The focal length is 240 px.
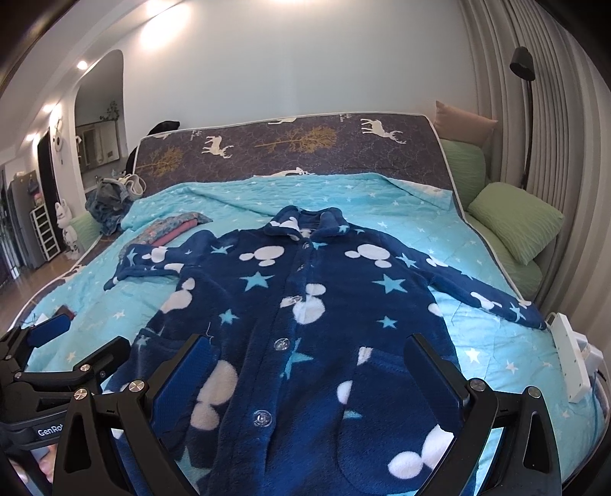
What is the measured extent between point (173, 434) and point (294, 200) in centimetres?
86.5

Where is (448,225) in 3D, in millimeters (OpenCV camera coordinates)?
(500, -152, 714)

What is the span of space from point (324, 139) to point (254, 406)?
121.6cm

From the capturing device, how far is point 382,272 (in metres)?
0.37

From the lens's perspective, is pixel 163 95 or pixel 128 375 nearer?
pixel 128 375

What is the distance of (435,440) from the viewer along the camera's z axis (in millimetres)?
132

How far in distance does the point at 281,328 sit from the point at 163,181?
4.479 ft

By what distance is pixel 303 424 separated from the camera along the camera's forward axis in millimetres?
159

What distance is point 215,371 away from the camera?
0.690 ft

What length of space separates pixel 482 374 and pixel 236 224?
65.3 cm

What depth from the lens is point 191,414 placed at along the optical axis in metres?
0.17

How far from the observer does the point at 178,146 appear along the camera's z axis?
117.1cm

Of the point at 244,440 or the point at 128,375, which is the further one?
the point at 128,375

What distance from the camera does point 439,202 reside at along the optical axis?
2.830ft

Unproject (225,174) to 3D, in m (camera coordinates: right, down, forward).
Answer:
(-0.425, -0.482, 1.094)

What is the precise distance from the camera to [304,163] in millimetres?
1049

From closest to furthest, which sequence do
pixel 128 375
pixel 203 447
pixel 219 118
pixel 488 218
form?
1. pixel 203 447
2. pixel 128 375
3. pixel 488 218
4. pixel 219 118
